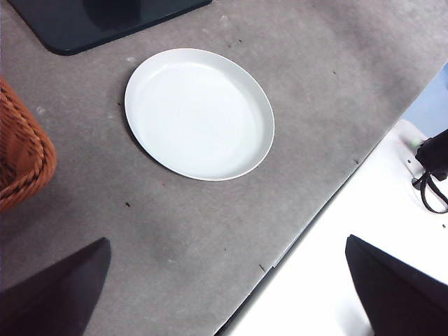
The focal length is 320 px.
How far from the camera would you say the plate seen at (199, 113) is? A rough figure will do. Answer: 0.40 metres
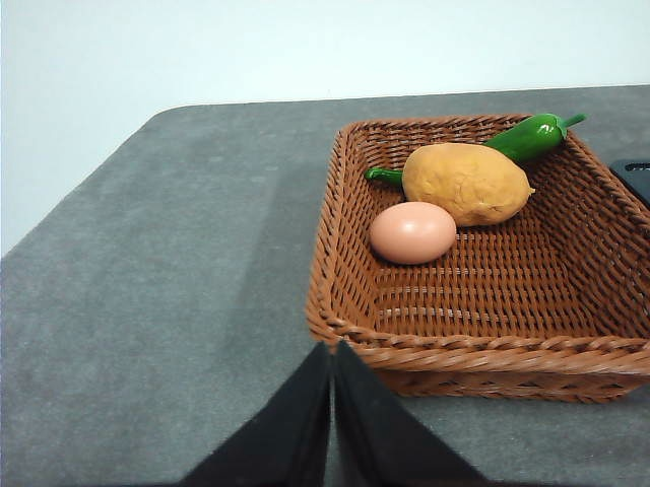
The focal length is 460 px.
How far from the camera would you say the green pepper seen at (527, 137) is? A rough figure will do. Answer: 0.37 metres
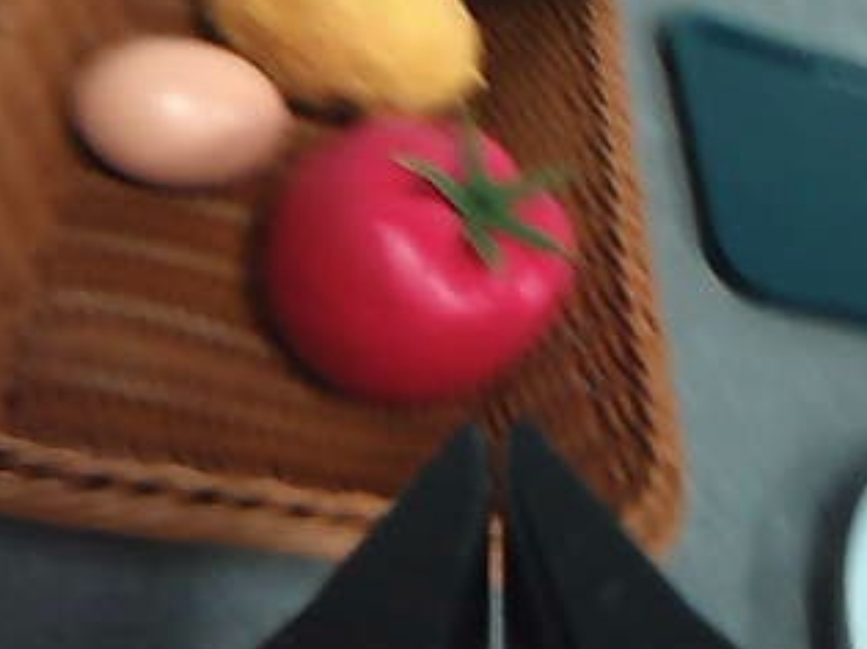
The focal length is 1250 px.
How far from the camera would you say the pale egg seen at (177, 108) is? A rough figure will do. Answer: 0.34 metres
